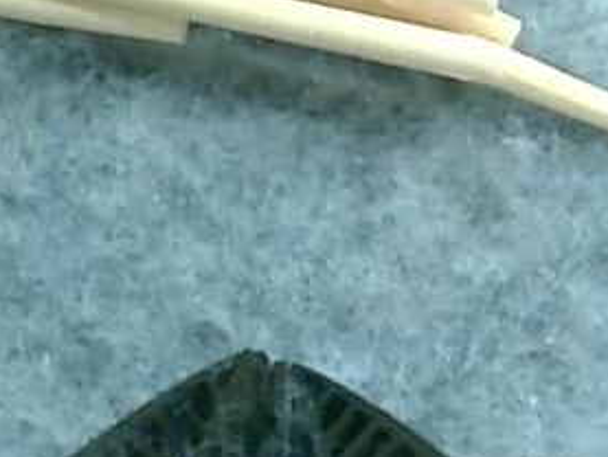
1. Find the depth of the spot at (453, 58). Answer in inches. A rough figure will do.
5 in
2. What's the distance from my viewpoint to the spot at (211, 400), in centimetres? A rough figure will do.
11 cm
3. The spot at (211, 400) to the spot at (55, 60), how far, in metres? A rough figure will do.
0.06 m
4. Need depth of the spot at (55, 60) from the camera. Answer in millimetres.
146 mm
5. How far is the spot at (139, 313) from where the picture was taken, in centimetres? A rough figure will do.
14 cm
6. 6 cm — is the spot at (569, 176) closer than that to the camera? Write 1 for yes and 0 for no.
0
